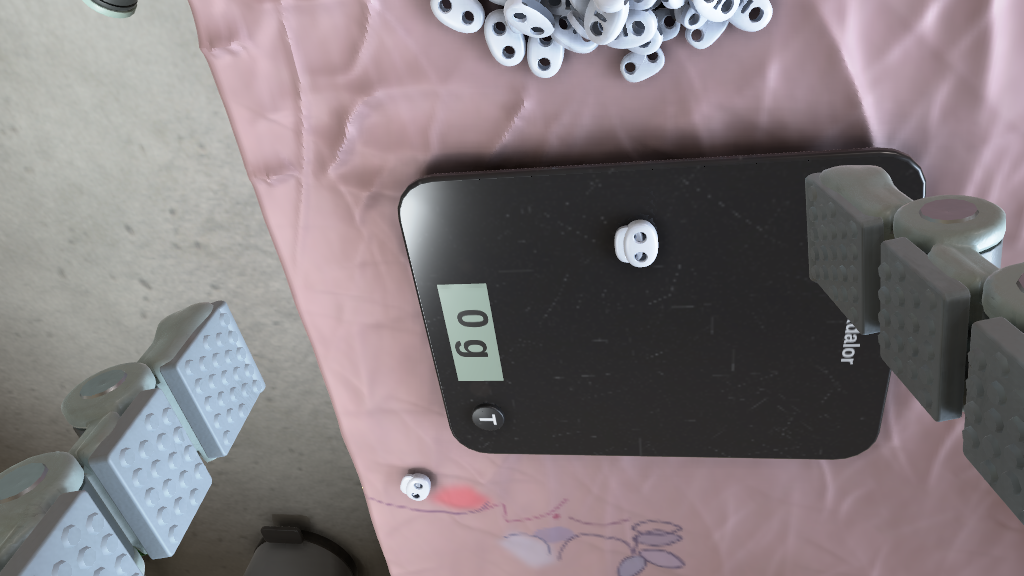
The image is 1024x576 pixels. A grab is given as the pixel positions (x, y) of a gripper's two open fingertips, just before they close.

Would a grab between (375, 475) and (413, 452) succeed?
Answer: No

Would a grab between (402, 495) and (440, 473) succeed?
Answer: Yes

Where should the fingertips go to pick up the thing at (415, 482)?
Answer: [[386, 473], [447, 492]]

